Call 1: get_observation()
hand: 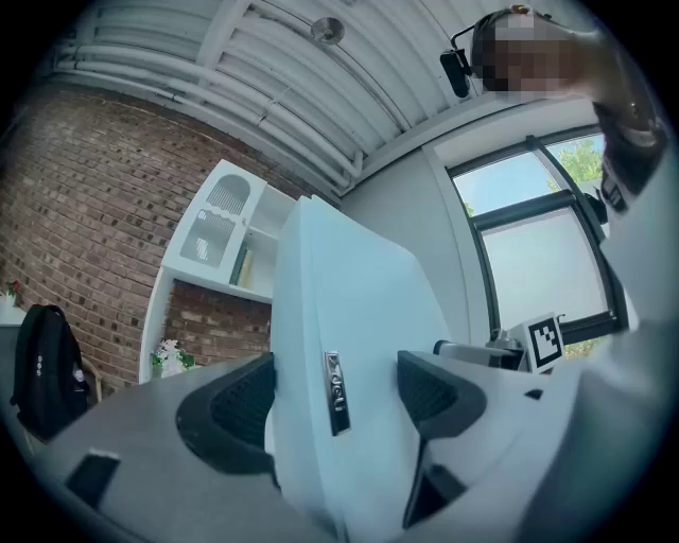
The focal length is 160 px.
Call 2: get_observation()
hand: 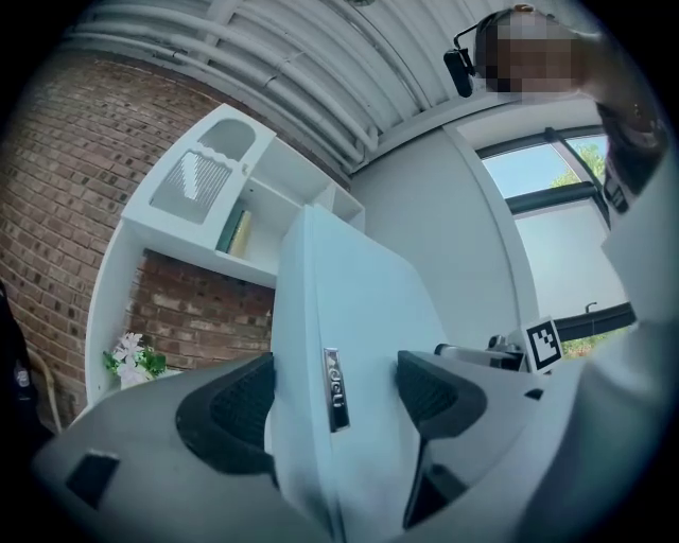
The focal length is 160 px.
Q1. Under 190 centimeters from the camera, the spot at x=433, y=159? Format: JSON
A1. {"value": true}

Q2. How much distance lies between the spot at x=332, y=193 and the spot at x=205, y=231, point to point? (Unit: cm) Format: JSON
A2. {"value_cm": 67.2}

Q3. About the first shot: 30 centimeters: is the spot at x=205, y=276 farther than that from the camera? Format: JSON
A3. {"value": true}

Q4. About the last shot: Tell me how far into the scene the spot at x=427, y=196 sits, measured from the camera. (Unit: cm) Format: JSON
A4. {"value_cm": 96.3}

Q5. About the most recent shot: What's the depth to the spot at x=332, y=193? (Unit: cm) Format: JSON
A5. {"value_cm": 85.1}

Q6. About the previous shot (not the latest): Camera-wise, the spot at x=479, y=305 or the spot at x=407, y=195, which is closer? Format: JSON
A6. {"value": "spot at x=479, y=305"}

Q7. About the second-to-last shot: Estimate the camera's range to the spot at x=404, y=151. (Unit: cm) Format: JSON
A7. {"value_cm": 126.4}

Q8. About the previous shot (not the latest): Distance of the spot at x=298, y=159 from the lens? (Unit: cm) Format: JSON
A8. {"value_cm": 132.4}

